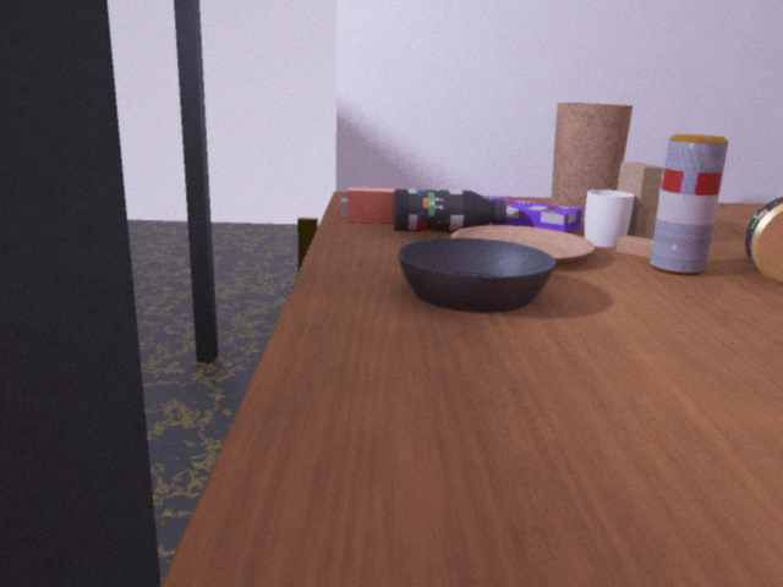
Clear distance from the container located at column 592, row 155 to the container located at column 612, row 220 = 0.130 m
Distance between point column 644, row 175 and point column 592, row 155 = 0.167 m
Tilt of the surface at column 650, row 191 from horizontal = 90°
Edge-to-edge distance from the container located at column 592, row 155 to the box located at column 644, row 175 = 0.111 m
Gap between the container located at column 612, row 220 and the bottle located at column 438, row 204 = 0.092 m
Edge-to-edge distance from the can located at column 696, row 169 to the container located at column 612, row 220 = 0.069 m
